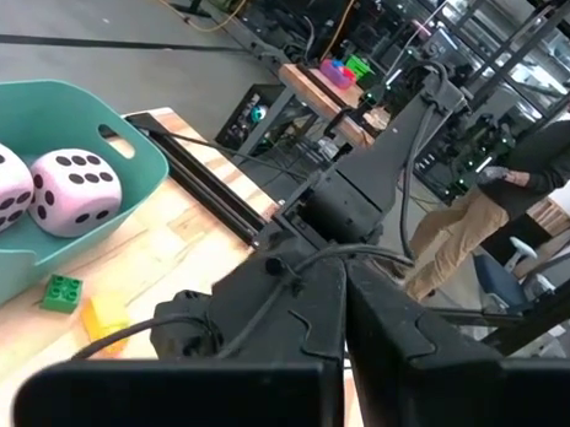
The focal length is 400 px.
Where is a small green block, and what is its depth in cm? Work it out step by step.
Pixel: (63, 291)
Endpoints: (58, 311), (65, 277)
Span in the image = sqrt((65 - 58)^2 + (311 - 277)^2) = 35 px
True span: about 3.5 cm
Distance = focal length * true span / span in the image = 400 * 3.5 / 35 = 40.0 cm
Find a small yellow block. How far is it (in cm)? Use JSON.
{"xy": [103, 312], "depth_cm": 41.7}
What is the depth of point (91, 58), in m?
2.426
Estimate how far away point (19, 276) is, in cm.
34.9
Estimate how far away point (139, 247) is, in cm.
55.0
